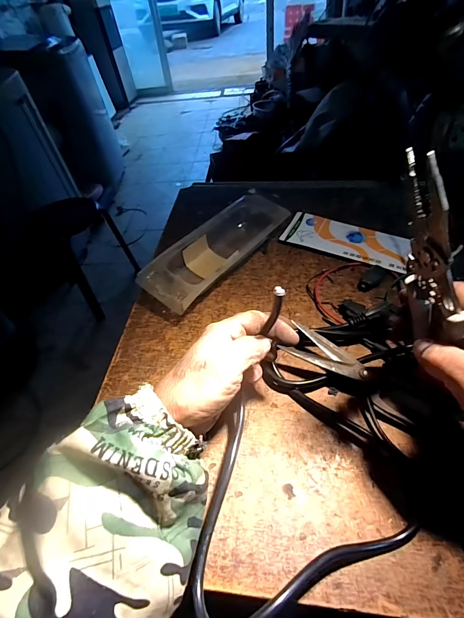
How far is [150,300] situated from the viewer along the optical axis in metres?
0.449

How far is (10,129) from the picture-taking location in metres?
1.375

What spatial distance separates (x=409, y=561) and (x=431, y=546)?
0.074ft

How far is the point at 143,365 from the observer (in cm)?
38.3

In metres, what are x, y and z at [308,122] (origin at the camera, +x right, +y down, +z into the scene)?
(0.395, -0.961, 1.686)

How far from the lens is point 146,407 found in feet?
0.780

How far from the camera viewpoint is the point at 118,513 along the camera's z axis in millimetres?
215

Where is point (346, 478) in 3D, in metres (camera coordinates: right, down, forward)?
(0.104, 0.154, 0.296)

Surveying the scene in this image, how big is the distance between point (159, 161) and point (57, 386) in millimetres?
1984

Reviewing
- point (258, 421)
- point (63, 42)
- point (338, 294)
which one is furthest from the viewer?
point (63, 42)

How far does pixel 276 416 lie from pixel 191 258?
0.861 ft

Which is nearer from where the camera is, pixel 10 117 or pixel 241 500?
pixel 241 500

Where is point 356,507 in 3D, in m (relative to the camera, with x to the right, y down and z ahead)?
(0.108, 0.171, 0.282)

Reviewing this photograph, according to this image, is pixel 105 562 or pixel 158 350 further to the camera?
pixel 158 350

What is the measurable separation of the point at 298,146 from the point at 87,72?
1505 mm

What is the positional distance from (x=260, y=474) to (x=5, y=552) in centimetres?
19.6

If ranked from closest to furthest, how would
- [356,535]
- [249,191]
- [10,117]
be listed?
[356,535] < [249,191] < [10,117]

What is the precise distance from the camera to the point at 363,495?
28.8 cm

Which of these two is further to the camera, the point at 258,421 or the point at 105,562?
the point at 258,421

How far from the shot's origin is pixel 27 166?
4.818 ft

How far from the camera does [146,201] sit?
7.304ft

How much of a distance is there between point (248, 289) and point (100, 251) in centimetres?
158.9

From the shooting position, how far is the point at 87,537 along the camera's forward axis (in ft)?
0.676
